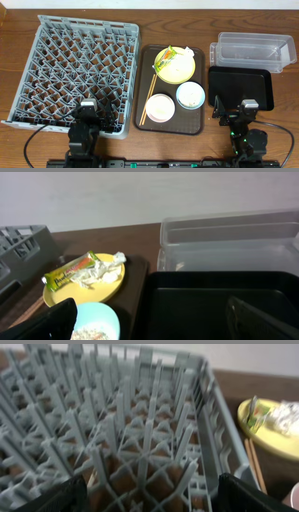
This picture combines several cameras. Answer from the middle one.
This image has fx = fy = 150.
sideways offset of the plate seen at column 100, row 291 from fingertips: Left: 10.5 cm.
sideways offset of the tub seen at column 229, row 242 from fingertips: Right: 21.1 cm.
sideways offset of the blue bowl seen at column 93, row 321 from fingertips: Left: 9.6 cm.
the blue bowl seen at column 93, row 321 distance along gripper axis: 12.0 cm.
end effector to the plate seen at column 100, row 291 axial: 19.9 cm.
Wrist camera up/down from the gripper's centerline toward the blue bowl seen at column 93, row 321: Down.
